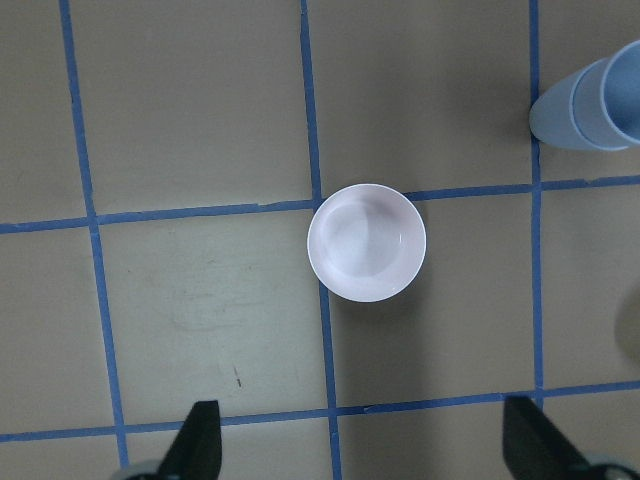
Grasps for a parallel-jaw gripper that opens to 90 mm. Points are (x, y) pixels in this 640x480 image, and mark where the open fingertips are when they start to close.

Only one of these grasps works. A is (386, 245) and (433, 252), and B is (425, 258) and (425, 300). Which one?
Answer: A

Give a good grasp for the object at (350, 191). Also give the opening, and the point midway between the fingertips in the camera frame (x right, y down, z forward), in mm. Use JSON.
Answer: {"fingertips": [[381, 238], [437, 244]], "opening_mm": 60, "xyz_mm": [91, -1, 490]}

